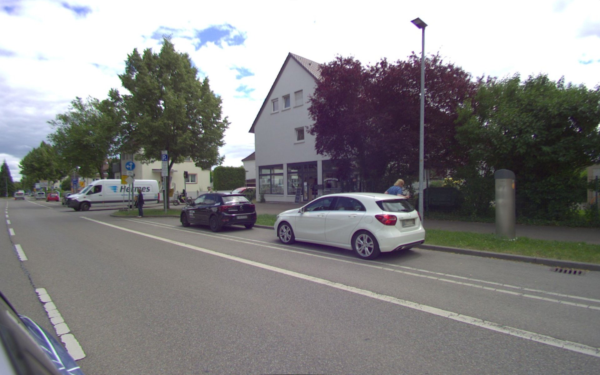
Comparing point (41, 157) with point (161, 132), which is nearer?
point (161, 132)

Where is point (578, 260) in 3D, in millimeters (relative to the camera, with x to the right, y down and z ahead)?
(5505, 1394, 6065)

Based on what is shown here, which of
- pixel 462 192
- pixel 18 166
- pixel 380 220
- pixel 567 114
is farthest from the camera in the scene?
pixel 18 166

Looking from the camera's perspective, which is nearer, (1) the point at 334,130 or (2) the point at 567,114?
(2) the point at 567,114

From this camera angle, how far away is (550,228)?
30.9ft

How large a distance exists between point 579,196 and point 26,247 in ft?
53.7

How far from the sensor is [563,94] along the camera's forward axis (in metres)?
9.45

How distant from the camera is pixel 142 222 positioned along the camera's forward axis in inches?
639

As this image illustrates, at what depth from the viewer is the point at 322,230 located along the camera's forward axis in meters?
7.59

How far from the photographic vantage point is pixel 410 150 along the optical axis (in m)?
12.9

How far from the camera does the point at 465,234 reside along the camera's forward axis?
348 inches

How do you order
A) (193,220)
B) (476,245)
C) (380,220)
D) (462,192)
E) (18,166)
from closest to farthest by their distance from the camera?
(380,220), (476,245), (193,220), (462,192), (18,166)

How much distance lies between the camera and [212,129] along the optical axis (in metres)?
23.1

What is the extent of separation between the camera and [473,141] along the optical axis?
1107cm

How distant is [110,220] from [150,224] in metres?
4.20

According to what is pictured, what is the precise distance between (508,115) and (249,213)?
932 centimetres

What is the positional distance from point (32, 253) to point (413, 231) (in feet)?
30.2

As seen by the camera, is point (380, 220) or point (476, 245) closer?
point (380, 220)

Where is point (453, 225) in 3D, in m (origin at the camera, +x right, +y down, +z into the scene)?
(5.51, 1.32, 10.84)

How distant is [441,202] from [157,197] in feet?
83.9

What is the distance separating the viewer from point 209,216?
38.6 feet

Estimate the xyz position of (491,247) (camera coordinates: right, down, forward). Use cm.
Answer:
(453, 138, 721)

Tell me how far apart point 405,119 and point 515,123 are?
3769 mm
